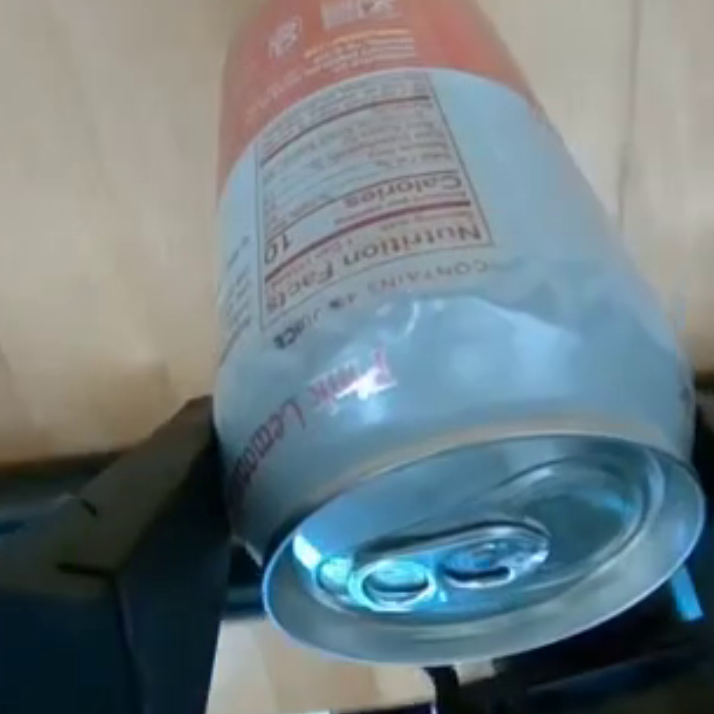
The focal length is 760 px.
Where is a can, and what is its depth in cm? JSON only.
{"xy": [457, 401], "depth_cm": 7.8}
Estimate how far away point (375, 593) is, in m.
0.090
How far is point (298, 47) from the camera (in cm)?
12.7
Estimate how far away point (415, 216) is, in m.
0.091
